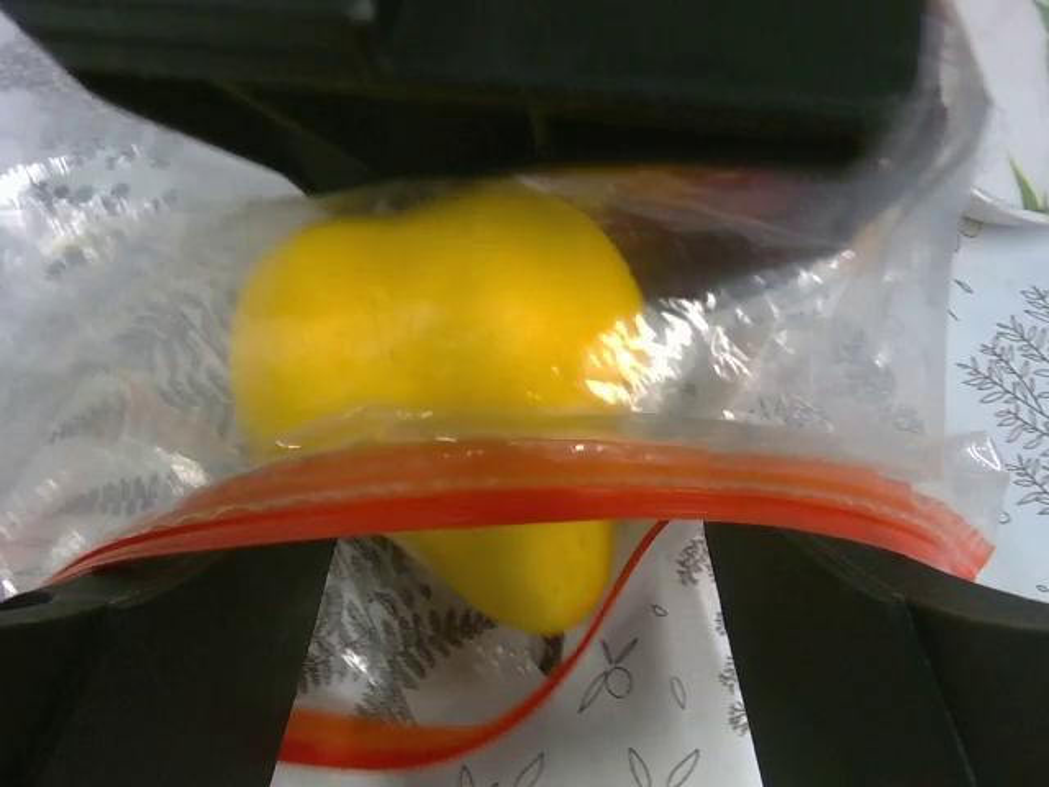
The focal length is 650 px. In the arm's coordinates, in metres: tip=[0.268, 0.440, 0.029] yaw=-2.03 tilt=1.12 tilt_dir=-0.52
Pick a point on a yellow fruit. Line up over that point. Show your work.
Yellow fruit: at (482, 299)
Spot straight below the gripper: (519, 483)
Error right in the picture ≈ -0.012 m
Error up in the picture ≈ 0.026 m
Picture right, in the arm's axes = (cos(yaw), sin(yaw)) = (cos(-2.03), sin(-2.03)) = (-0.443, -0.896)
Picture up, in the arm's axes = (-sin(yaw), cos(yaw)) = (0.896, -0.443)
Move = error right * picture right + error up * picture up = -0.012 * (-0.443, -0.896) + 0.026 * (0.896, -0.443) = (0.029, -0.001) m
Target = tip + move = (0.268, 0.440) + (0.029, -0.001) = (0.297, 0.439) m
Length of the move = sqrt(0.029^2 + (-0.001)^2) = 0.029 m
Lined up already (within 0.02 m)? 0.029 >= 0.02, so no
